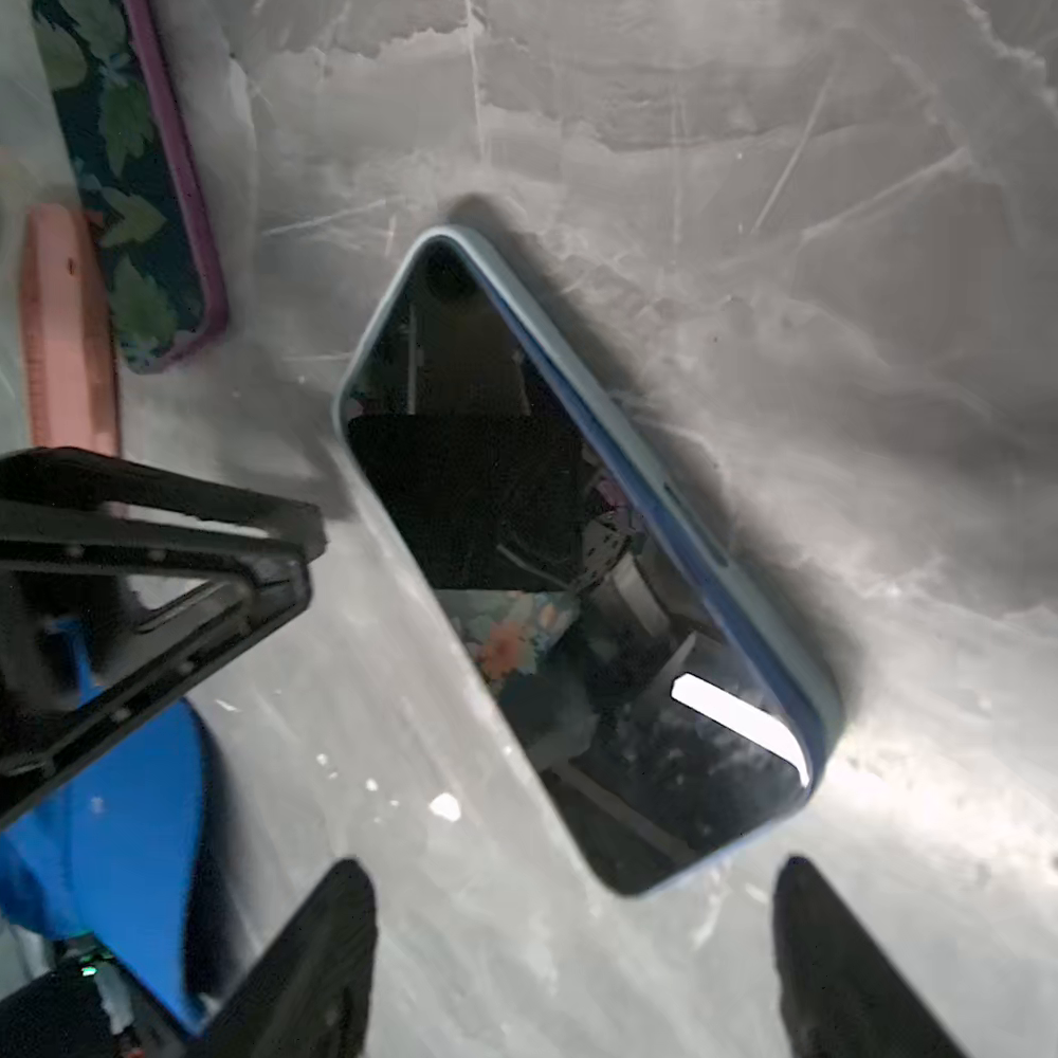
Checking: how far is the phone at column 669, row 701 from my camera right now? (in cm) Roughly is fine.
15 cm
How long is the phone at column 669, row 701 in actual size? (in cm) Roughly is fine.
15 cm
